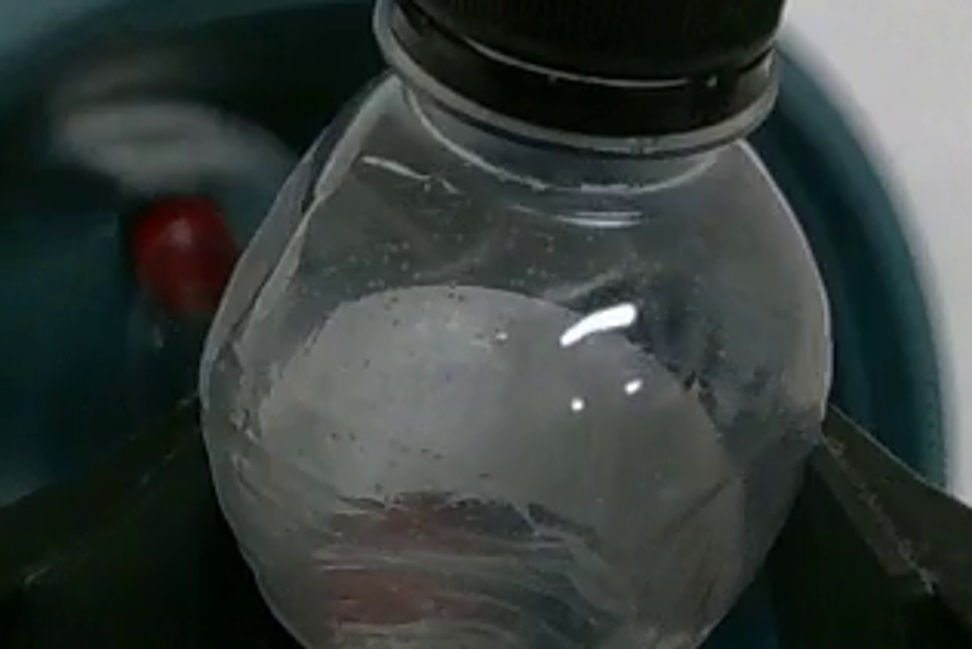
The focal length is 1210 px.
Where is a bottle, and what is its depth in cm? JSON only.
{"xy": [515, 367], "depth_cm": 10.3}
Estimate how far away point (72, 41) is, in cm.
15.7
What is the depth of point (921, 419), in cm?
23.4
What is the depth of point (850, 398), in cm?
24.3
